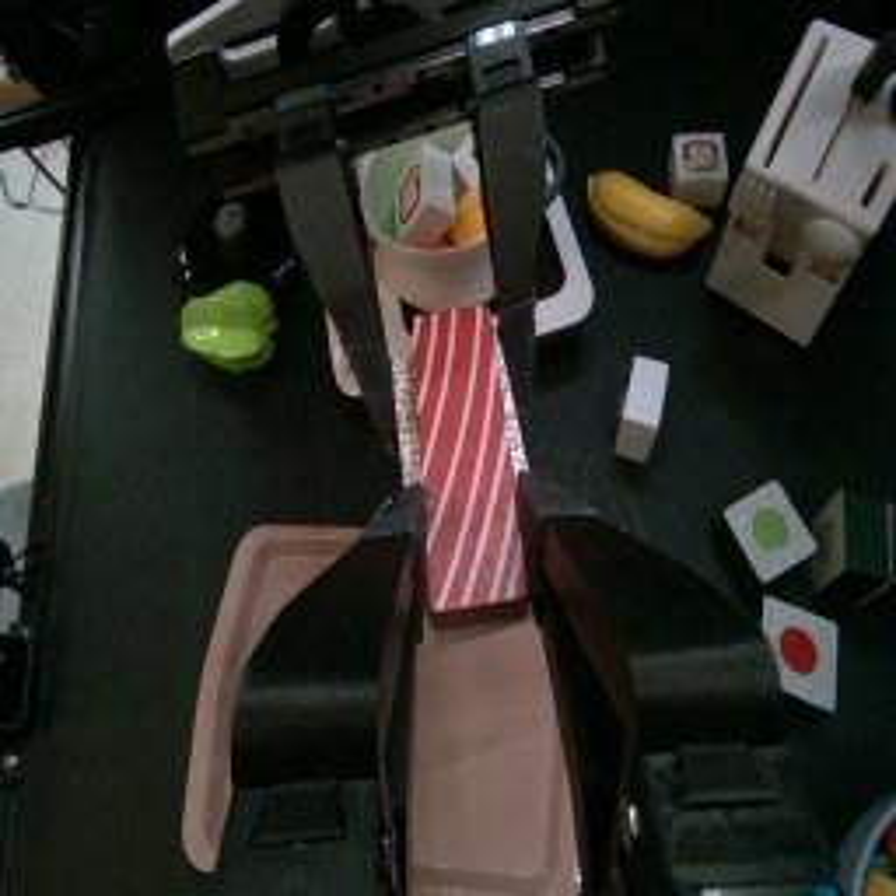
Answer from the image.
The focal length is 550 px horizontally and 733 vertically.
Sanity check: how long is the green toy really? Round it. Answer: About 3 inches.
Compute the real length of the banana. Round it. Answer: About 4 inches.
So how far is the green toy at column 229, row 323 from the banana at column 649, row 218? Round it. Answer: About 13 inches.
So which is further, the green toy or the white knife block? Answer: The green toy.
